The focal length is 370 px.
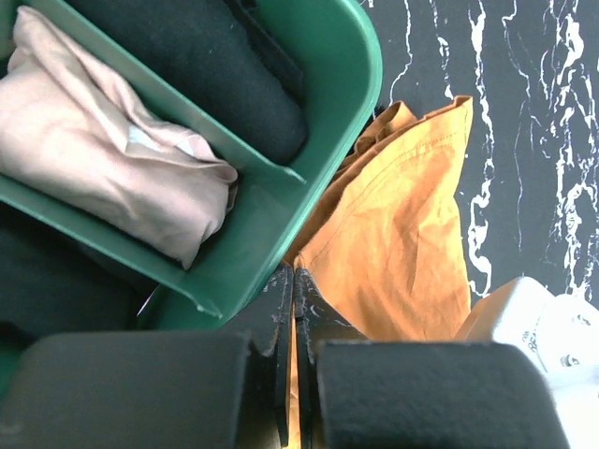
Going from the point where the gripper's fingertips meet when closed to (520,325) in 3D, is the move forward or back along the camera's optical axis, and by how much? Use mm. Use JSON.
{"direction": "back", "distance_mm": 40}

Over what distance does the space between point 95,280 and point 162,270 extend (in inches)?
1.27

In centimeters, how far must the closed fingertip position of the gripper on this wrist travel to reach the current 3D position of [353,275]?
9.5

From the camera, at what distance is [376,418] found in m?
0.030

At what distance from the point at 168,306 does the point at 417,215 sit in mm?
162

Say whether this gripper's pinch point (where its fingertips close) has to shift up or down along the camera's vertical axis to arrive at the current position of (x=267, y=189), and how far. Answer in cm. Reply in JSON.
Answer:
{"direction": "up", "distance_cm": 3.6}

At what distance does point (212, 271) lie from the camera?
6.38 inches

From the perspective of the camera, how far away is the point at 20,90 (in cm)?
13.0

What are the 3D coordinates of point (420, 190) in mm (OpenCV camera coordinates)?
(78, -25, 238)

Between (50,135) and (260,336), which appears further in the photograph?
(50,135)

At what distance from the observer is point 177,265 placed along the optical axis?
0.173 meters

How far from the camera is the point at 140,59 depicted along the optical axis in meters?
0.125

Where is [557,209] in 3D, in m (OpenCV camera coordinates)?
(0.248, -0.018, 0.349)

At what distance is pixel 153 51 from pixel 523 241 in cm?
33.7

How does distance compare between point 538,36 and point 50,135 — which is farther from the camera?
point 538,36

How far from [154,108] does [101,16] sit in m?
0.041

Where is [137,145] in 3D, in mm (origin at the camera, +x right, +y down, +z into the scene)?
(-67, -34, 149)

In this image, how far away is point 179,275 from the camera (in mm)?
158

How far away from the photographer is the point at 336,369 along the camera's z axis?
0.109 ft

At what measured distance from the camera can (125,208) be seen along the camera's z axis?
0.496 feet

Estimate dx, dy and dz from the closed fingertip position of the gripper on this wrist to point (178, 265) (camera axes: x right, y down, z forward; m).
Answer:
(-0.057, -0.002, 0.025)

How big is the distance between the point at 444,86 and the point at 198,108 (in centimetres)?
20.3

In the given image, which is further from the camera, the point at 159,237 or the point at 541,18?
the point at 541,18

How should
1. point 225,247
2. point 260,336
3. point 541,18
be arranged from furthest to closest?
1. point 541,18
2. point 225,247
3. point 260,336

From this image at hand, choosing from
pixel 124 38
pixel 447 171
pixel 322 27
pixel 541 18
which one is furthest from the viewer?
pixel 541 18

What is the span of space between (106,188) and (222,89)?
0.061m

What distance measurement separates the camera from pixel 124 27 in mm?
121
